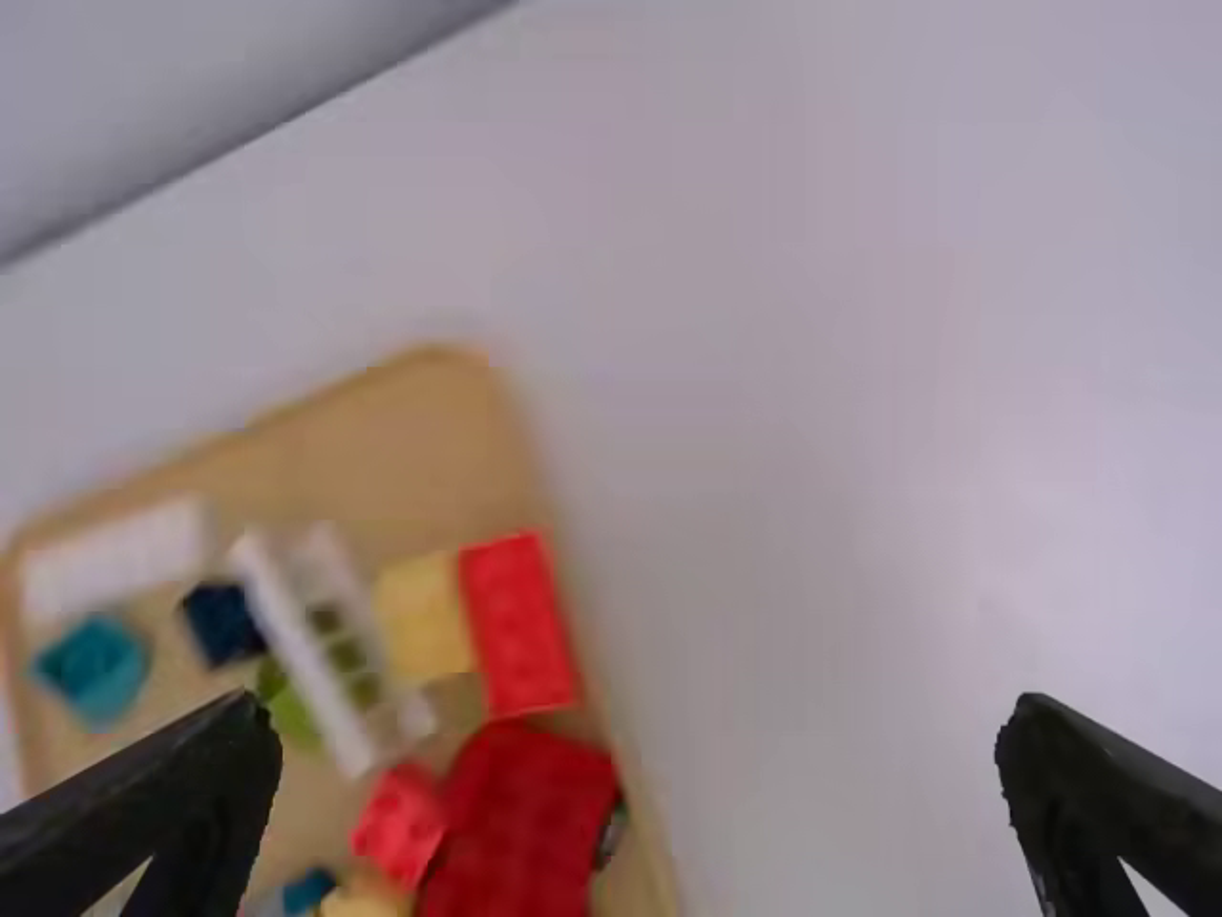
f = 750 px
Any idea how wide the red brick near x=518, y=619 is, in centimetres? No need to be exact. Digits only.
3
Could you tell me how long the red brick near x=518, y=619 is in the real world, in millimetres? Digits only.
64
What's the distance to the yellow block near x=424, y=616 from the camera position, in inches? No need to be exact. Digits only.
11
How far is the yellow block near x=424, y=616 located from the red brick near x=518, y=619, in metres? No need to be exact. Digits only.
0.04
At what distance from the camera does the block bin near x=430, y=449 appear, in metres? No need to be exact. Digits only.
0.30
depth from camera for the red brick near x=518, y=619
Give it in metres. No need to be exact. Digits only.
0.27
